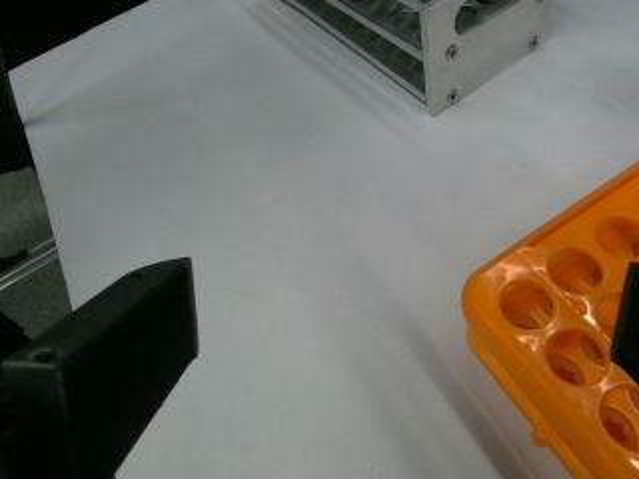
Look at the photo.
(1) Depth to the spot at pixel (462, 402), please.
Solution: 17.9 centimeters.
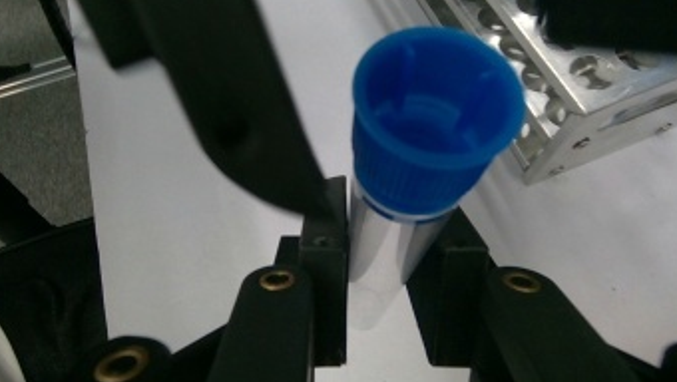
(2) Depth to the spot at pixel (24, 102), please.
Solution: 114.2 centimeters.
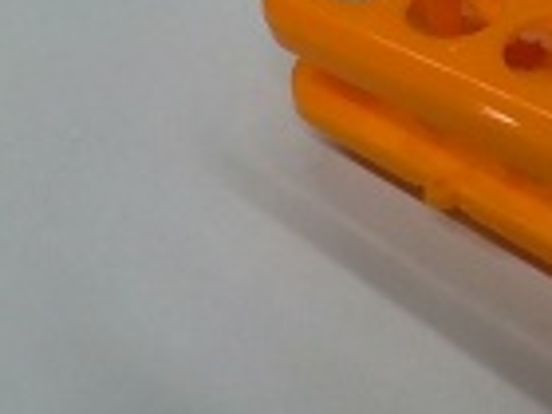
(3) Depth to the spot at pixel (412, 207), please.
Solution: 20.8 centimeters.
